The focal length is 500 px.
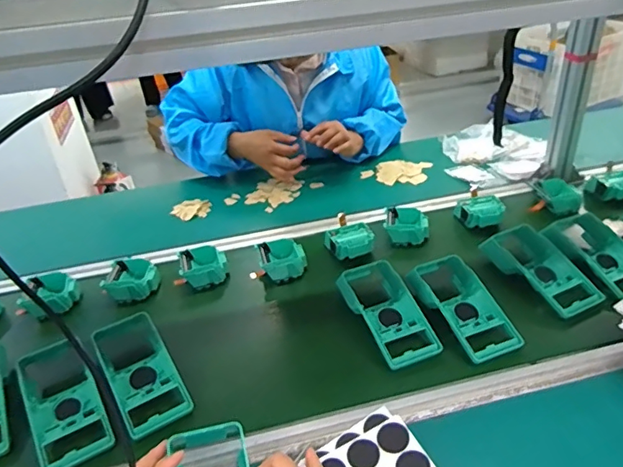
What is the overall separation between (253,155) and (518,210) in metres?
0.574

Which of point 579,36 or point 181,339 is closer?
point 181,339

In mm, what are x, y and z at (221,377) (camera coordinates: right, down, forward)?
(-120, 192, 668)

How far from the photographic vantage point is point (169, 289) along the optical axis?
0.856 metres

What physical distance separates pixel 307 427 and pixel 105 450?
0.782 feet

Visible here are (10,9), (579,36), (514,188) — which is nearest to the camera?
(10,9)

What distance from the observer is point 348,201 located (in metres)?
1.079

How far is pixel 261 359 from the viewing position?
694 mm

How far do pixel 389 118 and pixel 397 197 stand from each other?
28.5 centimetres

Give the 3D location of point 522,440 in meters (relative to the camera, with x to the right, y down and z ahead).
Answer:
(0.233, 0.229, 0.553)

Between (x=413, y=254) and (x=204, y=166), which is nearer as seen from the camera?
(x=413, y=254)

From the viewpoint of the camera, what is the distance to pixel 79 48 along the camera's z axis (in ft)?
1.140

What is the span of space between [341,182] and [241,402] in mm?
635

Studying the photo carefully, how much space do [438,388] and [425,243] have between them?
1.104 feet

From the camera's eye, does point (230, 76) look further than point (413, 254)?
Yes

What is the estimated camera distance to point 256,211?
1070 millimetres

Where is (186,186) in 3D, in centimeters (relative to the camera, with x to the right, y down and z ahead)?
(-29.9, -11.2, 119.1)

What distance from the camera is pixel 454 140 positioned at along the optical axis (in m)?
1.246

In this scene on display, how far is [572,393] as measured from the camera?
604mm

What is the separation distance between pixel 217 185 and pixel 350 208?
340mm

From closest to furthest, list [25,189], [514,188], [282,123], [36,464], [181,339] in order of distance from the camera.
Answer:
1. [36,464]
2. [181,339]
3. [514,188]
4. [282,123]
5. [25,189]

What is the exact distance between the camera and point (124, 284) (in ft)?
2.727

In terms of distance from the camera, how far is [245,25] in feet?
1.189
